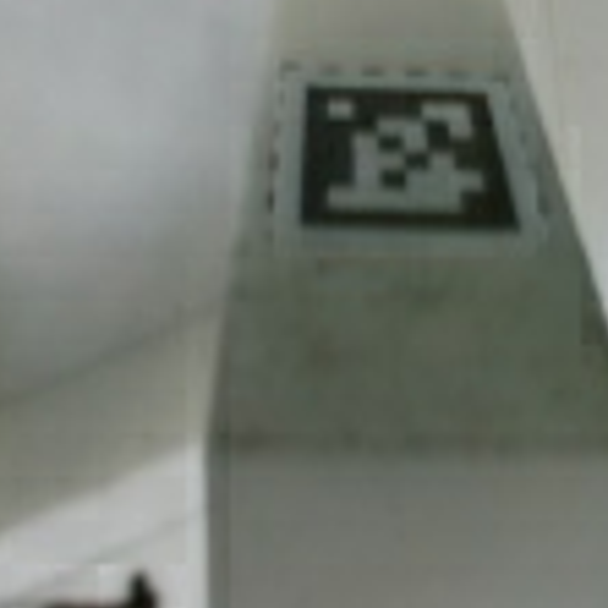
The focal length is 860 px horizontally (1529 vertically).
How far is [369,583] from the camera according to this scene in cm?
6.5

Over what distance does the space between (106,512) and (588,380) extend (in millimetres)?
92

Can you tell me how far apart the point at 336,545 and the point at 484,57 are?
1.97 inches

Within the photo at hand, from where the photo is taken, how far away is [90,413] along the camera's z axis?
148 millimetres

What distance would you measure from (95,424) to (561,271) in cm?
9.2

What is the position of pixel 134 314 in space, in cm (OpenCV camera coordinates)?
(-2.9, 0.1, 15.7)

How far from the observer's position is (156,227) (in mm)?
153

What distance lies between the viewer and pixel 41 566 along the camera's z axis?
5.56 inches

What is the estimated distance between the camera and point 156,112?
0.148m

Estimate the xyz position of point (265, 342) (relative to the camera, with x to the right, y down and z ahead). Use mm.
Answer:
(-3, 2, 69)

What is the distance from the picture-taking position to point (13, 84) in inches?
5.81

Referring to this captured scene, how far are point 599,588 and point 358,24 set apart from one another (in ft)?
0.185

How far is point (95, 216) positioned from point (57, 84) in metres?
0.014

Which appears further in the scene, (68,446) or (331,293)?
(68,446)

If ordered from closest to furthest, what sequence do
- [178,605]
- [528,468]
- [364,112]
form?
[528,468]
[364,112]
[178,605]

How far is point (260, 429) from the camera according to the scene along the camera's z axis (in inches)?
2.47

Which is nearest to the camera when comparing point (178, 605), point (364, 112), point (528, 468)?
point (528, 468)

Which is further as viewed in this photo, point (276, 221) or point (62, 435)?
point (62, 435)

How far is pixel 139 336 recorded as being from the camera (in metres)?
0.157

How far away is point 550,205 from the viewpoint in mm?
80

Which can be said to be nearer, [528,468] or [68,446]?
[528,468]

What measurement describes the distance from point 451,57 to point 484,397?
0.142 feet

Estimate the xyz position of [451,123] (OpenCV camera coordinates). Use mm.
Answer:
(16, -11, 91)
